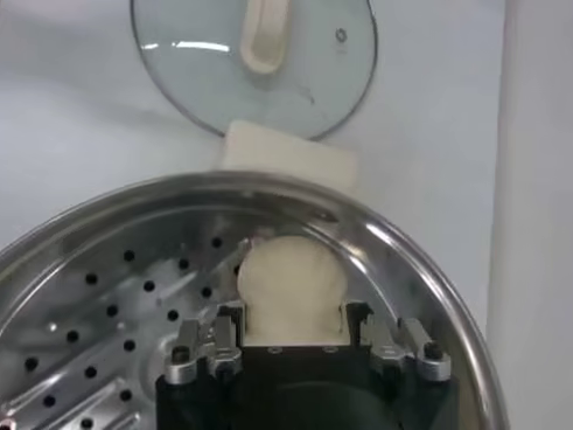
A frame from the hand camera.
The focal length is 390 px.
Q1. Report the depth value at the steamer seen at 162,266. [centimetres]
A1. 23.2 cm.

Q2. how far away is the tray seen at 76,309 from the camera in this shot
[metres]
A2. 0.214 m.

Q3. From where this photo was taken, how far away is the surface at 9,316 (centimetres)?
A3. 19.0 cm.

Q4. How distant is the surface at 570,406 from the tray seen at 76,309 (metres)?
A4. 0.517 m.

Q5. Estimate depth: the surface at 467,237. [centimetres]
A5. 43.6 cm.

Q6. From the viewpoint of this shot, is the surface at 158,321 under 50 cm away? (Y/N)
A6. Y.

